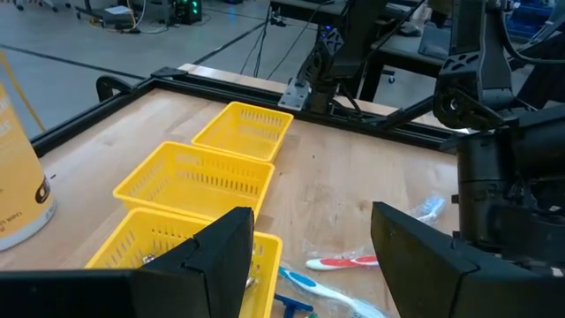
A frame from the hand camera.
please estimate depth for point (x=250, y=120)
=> around 50.8 cm
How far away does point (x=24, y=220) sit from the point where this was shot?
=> around 28.9 cm
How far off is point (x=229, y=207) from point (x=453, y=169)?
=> around 41.7 cm
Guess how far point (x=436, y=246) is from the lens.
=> around 7.0 cm
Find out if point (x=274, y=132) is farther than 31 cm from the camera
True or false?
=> true
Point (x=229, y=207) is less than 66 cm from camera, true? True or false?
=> true
